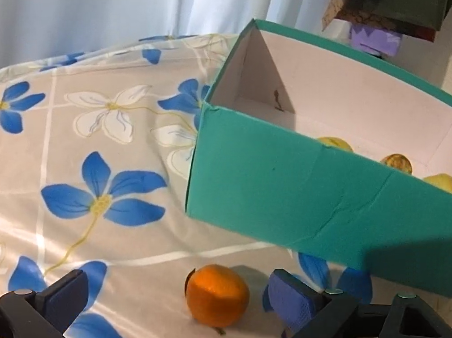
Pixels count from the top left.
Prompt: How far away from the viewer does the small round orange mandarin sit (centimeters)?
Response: 19.6 cm

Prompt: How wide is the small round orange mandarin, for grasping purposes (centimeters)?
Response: 4.3 cm

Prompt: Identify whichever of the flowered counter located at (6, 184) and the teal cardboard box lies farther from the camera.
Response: the flowered counter

